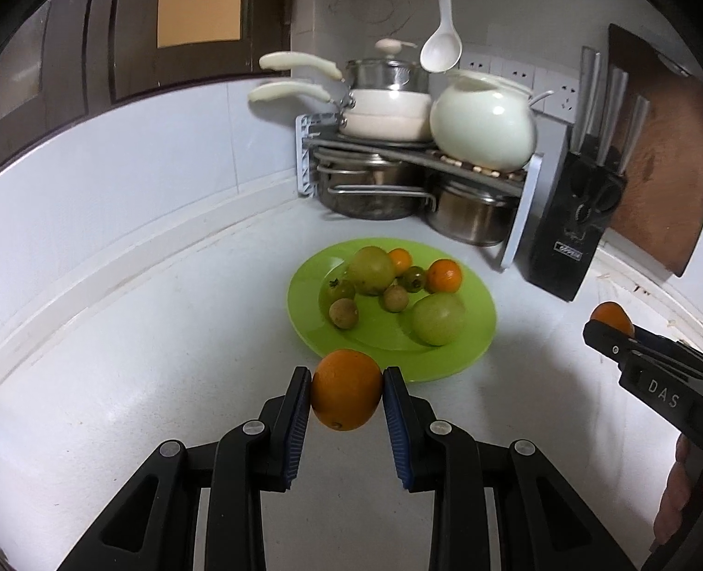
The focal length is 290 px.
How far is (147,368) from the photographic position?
0.22 m

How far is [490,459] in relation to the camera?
6.2 centimetres

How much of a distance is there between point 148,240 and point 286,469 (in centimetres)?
40.9

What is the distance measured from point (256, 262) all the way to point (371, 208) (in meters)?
0.20

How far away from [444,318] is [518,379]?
0.10 meters

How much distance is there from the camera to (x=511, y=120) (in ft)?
0.86

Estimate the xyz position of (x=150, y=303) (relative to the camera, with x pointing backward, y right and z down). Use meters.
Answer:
(-0.292, -0.251, 0.019)

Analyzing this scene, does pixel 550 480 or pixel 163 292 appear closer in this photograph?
pixel 550 480

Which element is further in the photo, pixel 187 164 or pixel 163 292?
pixel 187 164

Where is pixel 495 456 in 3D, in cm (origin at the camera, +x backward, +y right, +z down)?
(-6.2, 4.1, 4.8)

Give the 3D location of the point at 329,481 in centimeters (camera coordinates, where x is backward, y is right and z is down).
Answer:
(-16.0, -1.5, 13.3)

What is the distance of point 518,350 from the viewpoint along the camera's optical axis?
25.6 cm

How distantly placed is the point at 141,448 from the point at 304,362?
168 millimetres

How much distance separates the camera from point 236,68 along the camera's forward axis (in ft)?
1.22

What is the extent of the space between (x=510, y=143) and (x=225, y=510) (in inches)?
15.47

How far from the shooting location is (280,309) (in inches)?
11.62

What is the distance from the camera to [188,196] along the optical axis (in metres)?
0.38

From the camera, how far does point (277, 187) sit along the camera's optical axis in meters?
0.49

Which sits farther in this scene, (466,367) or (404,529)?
(466,367)

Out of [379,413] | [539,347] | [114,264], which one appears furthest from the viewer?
[114,264]

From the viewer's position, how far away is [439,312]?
0.765 feet

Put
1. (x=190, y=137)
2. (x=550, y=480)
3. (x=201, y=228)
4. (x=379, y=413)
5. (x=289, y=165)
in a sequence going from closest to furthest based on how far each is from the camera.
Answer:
(x=550, y=480) → (x=379, y=413) → (x=190, y=137) → (x=201, y=228) → (x=289, y=165)

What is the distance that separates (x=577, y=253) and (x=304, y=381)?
1.238 feet
